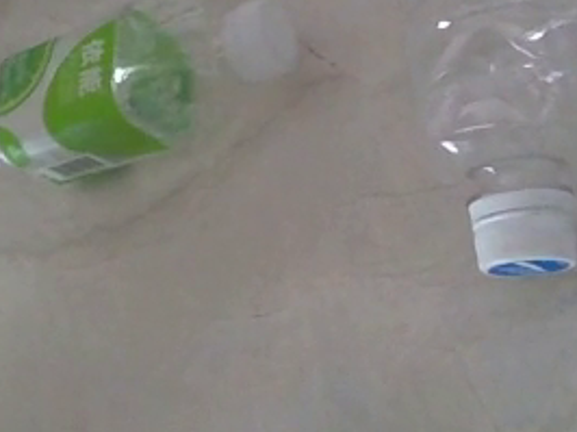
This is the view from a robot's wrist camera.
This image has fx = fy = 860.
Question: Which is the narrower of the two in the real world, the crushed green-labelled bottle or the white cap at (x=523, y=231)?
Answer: The white cap.

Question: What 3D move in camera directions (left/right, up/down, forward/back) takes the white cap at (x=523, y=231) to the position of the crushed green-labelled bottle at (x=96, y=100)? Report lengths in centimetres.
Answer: 14.5 cm left, 4.7 cm up, 10.2 cm forward.

